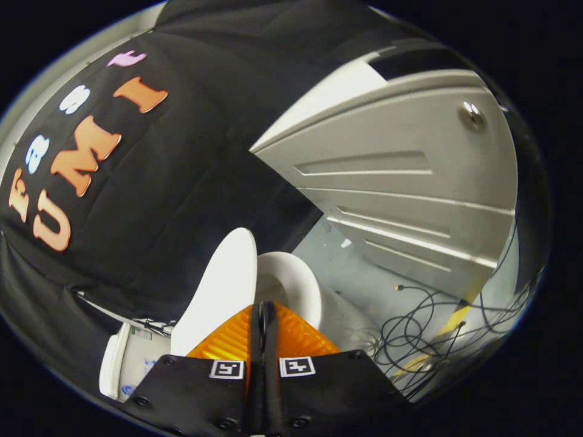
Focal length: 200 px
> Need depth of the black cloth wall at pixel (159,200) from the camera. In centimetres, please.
76.2 cm
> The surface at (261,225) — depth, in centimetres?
106.4 cm
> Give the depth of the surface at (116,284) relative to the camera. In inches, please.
29.1 in
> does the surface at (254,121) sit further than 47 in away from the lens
no
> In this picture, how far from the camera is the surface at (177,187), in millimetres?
789 mm
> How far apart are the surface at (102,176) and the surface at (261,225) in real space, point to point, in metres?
0.915 m
